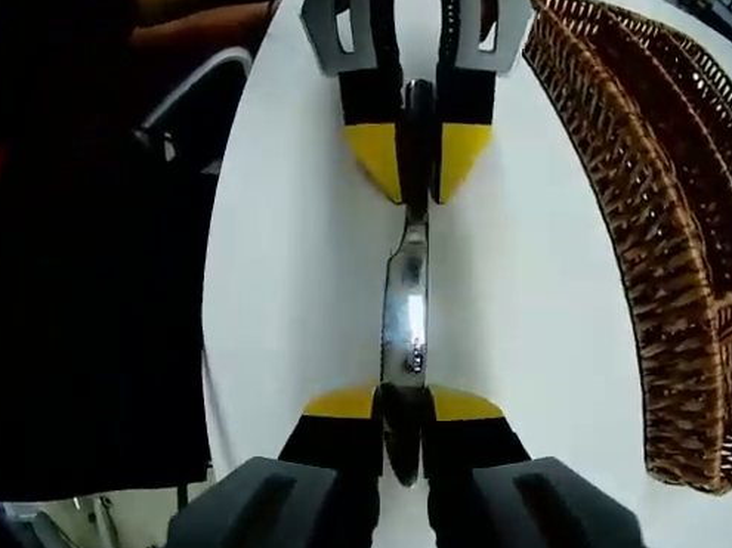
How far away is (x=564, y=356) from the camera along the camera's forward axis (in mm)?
118

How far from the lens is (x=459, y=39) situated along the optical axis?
0.084 meters

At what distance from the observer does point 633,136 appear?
0.094 metres

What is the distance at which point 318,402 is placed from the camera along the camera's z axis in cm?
9.5

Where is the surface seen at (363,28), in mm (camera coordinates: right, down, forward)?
(-3, -84, 84)

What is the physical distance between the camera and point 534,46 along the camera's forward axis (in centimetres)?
15.5

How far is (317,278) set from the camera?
14.7 centimetres

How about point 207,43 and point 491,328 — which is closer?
point 491,328

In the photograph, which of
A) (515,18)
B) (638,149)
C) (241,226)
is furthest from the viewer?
(241,226)

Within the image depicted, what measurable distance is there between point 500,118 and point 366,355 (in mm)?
155

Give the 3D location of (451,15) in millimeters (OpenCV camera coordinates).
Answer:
(28, -93, 81)

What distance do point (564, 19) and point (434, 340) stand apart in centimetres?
28.0

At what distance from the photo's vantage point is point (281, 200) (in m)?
0.164

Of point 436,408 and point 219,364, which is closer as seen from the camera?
point 436,408

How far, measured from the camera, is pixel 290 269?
0.151 metres

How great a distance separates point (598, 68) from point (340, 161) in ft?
0.510

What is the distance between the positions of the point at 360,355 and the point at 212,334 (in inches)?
3.09

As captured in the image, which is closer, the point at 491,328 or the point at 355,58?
the point at 355,58

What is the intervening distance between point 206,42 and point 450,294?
50.9 centimetres

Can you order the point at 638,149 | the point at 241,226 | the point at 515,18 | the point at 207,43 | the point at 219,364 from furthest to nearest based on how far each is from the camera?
1. the point at 207,43
2. the point at 241,226
3. the point at 219,364
4. the point at 638,149
5. the point at 515,18

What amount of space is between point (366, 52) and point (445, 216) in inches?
3.35

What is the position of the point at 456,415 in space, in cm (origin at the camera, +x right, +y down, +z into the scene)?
(2.6, 4.3, 8.5)

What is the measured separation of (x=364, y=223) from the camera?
15.2 cm
